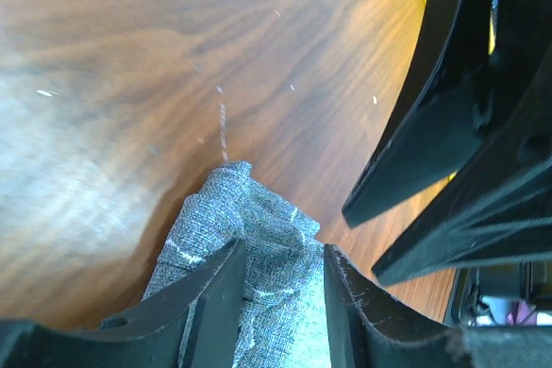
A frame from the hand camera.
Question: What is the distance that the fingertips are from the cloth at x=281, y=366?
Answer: Looks like 2.2 inches.

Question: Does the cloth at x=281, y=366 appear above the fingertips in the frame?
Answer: No.

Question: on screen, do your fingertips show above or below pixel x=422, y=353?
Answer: In the 2D image, the fingertips are above pixel x=422, y=353.

